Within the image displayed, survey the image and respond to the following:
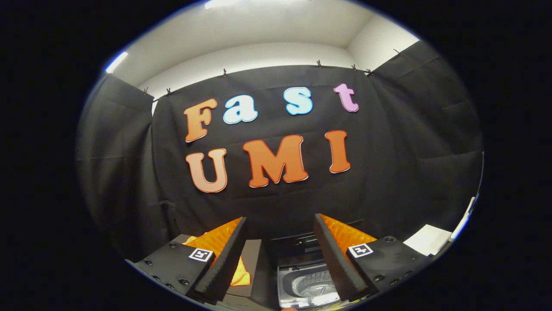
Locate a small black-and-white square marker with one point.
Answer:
[201, 255]

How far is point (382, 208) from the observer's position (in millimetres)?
834

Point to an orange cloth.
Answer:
(242, 272)

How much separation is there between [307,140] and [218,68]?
1.143 meters

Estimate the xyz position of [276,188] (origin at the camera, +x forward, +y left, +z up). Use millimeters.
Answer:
(849, 23, -218)

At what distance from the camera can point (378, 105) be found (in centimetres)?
91.7

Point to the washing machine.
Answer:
[302, 280]

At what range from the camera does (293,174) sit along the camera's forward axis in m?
0.859

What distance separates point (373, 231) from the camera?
821mm

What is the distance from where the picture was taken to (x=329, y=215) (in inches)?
33.29

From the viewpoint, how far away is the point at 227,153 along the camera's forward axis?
0.837 m

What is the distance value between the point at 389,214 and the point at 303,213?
0.807 metres

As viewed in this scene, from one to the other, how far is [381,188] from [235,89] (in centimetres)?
142.6

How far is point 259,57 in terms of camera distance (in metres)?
1.050

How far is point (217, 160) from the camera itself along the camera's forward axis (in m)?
0.827

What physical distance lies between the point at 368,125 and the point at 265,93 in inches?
33.52

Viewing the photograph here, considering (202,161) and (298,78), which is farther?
(298,78)

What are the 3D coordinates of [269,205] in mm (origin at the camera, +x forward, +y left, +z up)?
(839, 68, -350)
